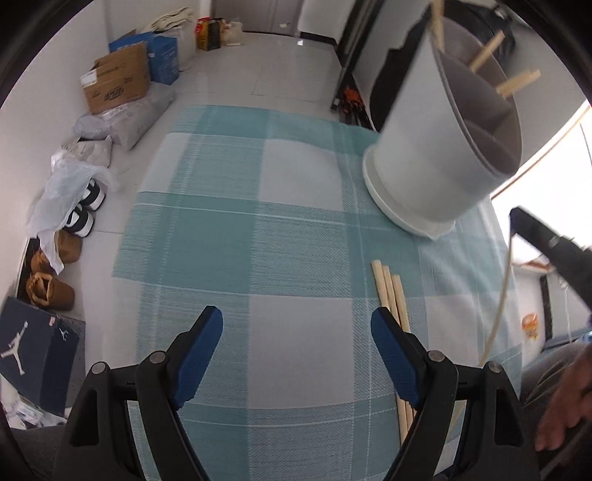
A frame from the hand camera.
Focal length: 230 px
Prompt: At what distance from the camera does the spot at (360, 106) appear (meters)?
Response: Roughly 0.868 m from the viewpoint.

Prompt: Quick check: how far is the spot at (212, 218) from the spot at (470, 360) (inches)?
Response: I'd say 10.2 in.

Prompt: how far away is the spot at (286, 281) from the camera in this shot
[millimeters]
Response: Close to 149 mm.

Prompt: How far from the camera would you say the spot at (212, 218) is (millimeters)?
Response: It's roughly 154 mm from the lens.

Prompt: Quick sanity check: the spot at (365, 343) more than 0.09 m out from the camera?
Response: Yes

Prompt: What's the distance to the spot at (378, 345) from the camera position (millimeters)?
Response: Maybe 98 mm.

